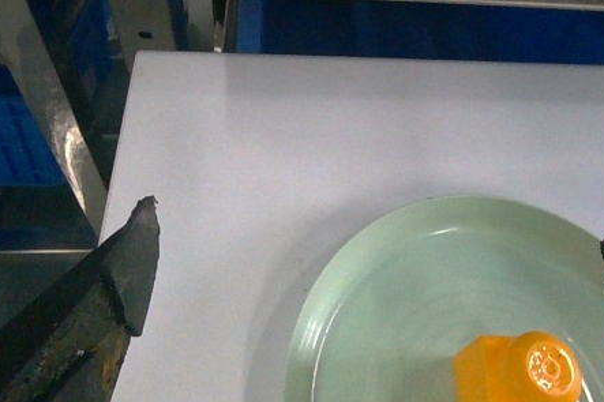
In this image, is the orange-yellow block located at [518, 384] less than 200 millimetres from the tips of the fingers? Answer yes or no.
yes
